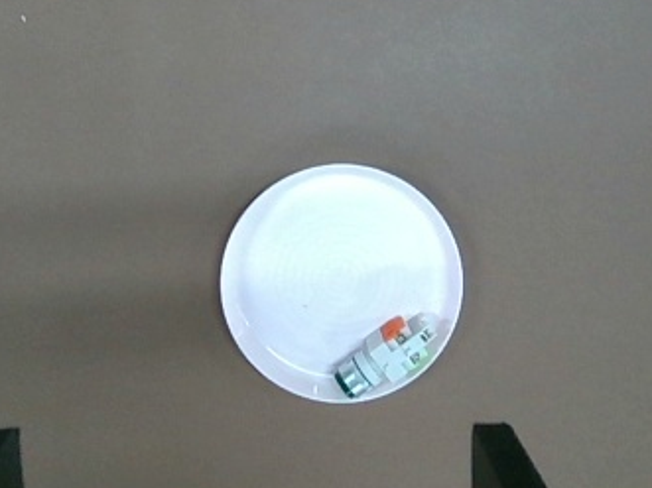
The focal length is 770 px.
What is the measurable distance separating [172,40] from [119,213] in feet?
0.463

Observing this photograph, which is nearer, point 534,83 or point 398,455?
point 534,83

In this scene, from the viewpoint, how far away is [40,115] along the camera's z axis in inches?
22.72

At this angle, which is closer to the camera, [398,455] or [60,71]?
[60,71]

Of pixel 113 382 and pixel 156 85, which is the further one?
pixel 113 382

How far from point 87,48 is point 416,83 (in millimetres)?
255

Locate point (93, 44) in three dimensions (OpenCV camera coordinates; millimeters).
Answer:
(-179, -154, 569)

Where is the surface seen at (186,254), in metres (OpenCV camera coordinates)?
(-0.110, 0.008, 0.598)

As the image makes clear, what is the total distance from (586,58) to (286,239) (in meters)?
0.269

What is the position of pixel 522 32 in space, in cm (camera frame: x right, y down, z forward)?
(15.1, -16.2, 57.5)

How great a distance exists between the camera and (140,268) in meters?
0.599

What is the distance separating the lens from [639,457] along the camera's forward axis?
63.2 cm

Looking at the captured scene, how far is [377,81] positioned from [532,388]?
0.271 meters

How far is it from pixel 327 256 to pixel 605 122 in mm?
238

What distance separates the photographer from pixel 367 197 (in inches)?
23.12

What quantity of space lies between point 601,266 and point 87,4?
448 mm

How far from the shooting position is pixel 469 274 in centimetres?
60.5

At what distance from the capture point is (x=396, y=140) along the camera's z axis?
0.586 meters

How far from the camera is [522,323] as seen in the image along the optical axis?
61.2 centimetres

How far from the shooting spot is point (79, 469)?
2.050ft

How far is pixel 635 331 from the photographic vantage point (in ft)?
2.019
